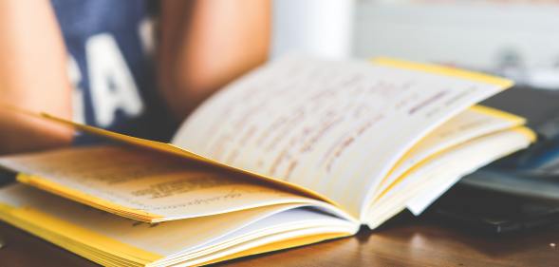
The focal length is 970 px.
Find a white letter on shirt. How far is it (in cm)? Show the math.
Pixel: (110, 81)
Opposite edges: (98, 34), (112, 123)
Apparent size = √((112 − 98)² + (123 − 34)²) = 90 px
Physical size ≈ 6.3 cm
Depth = focal length × physical size ÷ apparent size = 970 × 6.3 ÷ 90 = 67.9 cm
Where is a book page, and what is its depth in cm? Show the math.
Pixel: (329, 121)
Opposite edges: (173, 141), (509, 84)
Apparent size = √((509 − 173)² + (141 − 84)²) = 341 px
Physical size ≈ 19.0 cm
Depth = focal length × physical size ÷ apparent size = 970 × 19.0 ÷ 341 = 54.0 cm
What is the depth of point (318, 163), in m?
0.510
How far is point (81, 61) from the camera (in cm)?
66.1
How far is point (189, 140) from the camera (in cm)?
58.4
